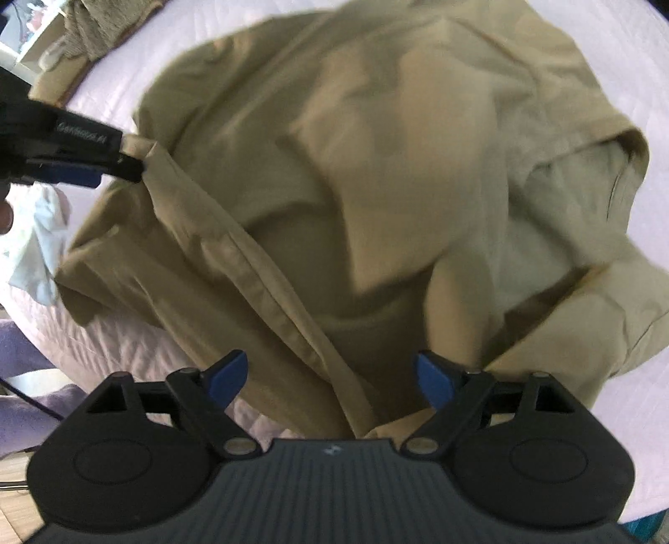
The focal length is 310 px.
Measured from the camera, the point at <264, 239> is 18 cm away.
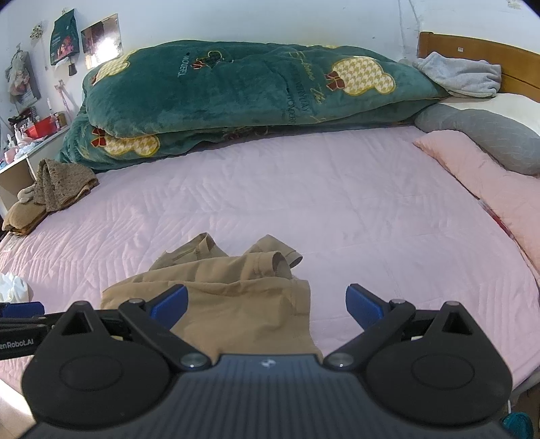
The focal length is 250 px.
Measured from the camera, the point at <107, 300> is 28 cm away.
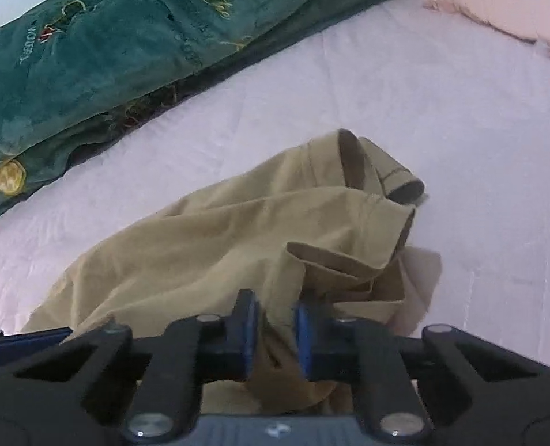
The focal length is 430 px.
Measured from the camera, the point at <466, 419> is 6 cm away.
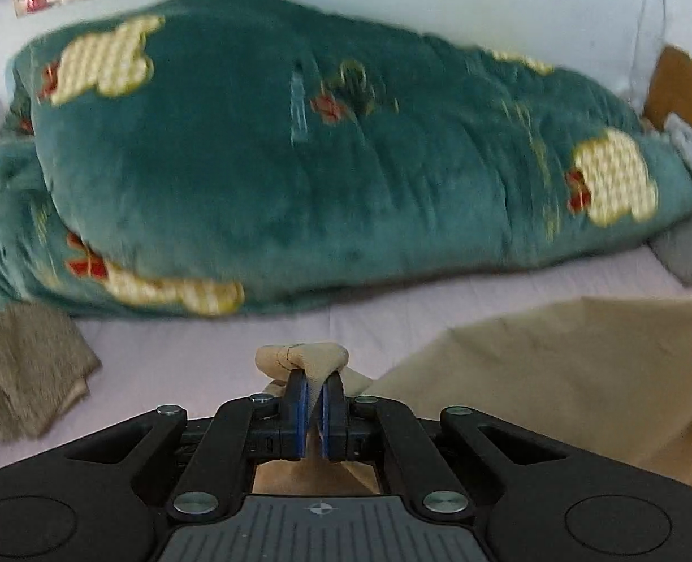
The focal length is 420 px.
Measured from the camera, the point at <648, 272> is 83 cm away.
